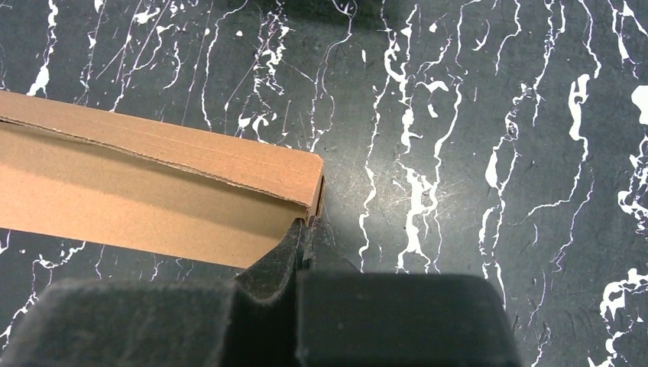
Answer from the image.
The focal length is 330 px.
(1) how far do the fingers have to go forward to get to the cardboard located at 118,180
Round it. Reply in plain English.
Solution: 3cm in the pointing direction.
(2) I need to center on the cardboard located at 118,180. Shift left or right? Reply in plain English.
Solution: It's left for the cardboard located at 118,180.
